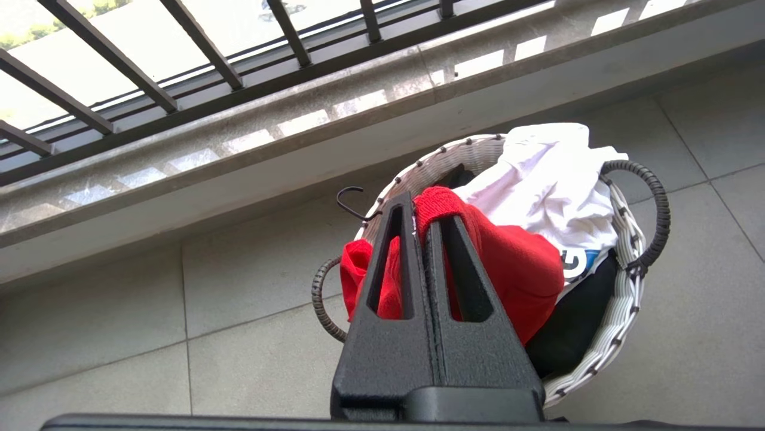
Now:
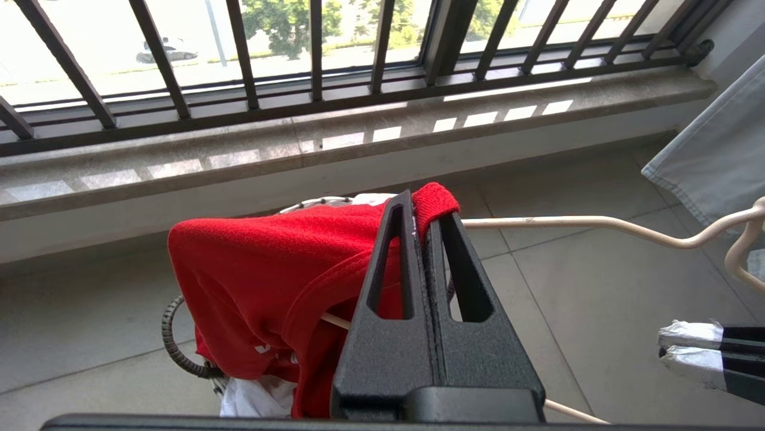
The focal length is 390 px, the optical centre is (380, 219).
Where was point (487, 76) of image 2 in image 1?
out of view
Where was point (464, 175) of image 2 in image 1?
[639, 85]
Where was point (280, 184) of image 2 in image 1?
[411, 125]
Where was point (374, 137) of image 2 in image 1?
[517, 55]
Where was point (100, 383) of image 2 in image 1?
[266, 332]
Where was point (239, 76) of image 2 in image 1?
[357, 6]
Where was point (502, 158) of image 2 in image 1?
[699, 54]
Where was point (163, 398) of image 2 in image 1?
[320, 348]
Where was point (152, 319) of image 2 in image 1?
[301, 274]
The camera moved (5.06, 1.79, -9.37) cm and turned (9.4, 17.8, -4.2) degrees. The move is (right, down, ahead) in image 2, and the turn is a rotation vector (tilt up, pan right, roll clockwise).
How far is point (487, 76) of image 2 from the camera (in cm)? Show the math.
In image 1: out of view, so can't triangulate
Depth by eye ≈ 90.0 cm
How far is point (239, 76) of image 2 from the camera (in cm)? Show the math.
In image 1: (357, 6)
Lens distortion: small
Without the rotation = (357, 6) rotated by (-9.4, -17.8, 4.2) degrees = (249, 68)
Disparity in x = 249 − 239 = 10 px
Pixels from centre = 249 − 380 = -131 px
Depth = (focal length × move right − pixels from centre × move ahead) / disparity = (390 × 5.06 − (-131) × (-9.37)) / 10 = (1973.4 − 1227.47) / 10 = 745.93 / 10 = 74.6 cm
